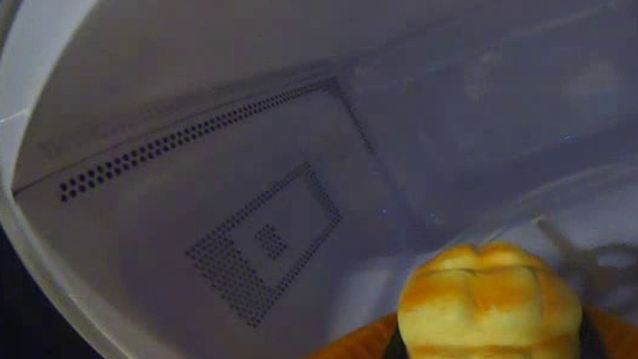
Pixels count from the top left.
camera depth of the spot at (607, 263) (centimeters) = 15.3
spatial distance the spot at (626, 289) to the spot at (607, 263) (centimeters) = 2.4
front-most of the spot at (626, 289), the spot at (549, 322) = spot at (549, 322)
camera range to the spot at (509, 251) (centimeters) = 12.5
